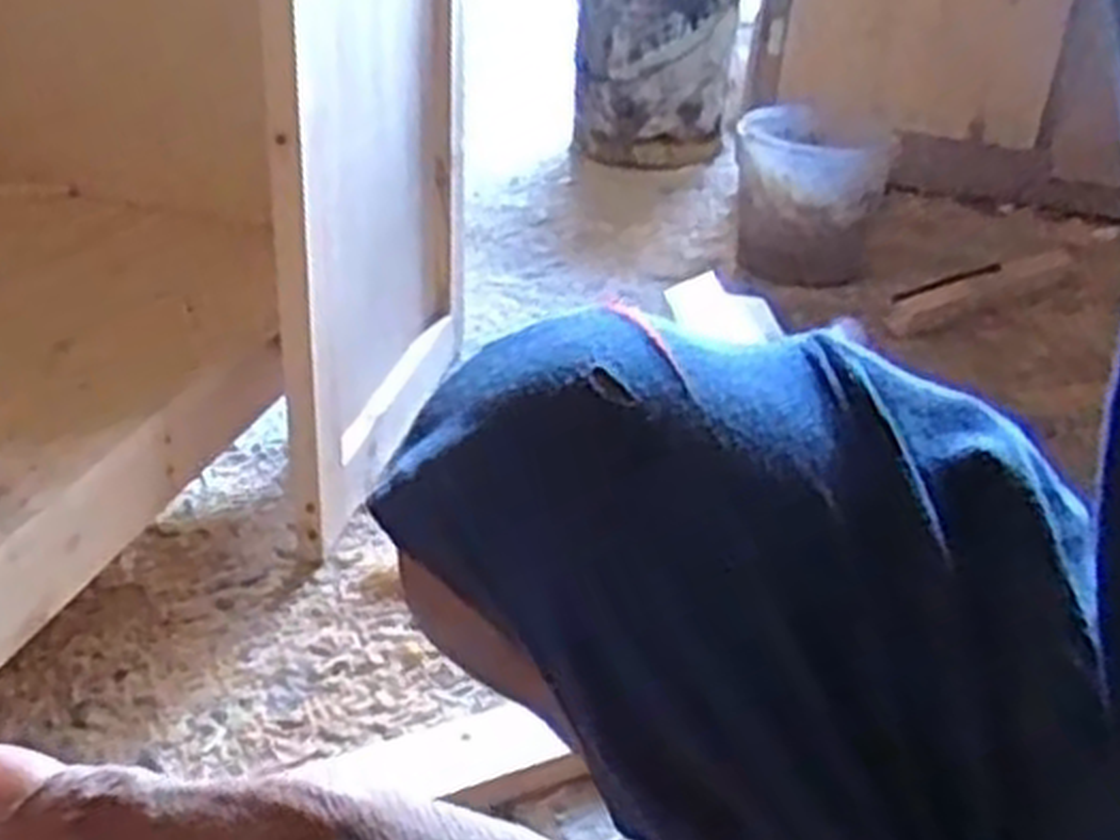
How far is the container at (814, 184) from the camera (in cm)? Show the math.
Opposite edges: (803, 105), (804, 288)
Actual size ≈ 24.4 cm
Apparent size = √((804 − 803)² + (288 − 105)²) = 183 px
Focal length ≈ 1290 px
Depth = focal length × actual size ÷ apparent size = 1290 × 24.4 ÷ 183 = 172.0 cm
